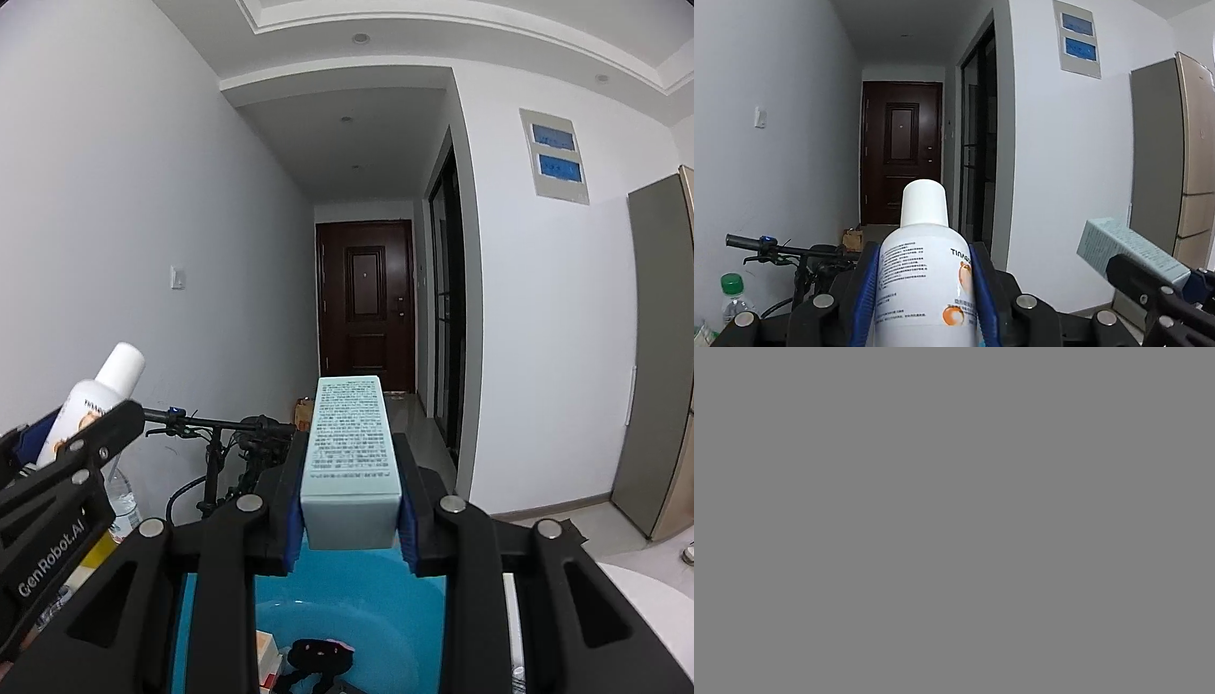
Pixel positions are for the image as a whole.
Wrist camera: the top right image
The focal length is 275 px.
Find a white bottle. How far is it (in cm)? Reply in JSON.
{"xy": [925, 291], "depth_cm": 8.2}
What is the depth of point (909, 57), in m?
3.545
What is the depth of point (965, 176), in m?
3.004
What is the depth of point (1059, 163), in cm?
142.6
